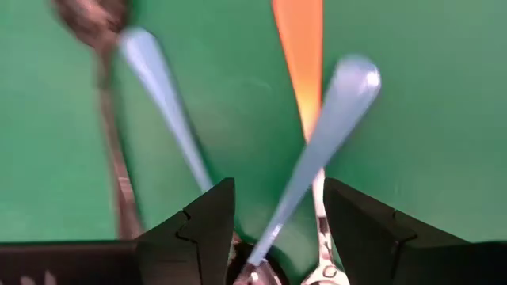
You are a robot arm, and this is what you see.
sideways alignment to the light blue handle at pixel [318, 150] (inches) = right 0.8
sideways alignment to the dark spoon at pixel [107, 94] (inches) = left 3.5
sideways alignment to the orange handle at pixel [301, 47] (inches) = right 0.4
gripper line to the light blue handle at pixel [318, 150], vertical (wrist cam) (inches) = up 0.4
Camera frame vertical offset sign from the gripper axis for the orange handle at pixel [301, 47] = up
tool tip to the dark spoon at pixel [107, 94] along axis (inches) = 1.5
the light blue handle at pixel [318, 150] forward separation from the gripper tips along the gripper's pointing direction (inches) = 0.7
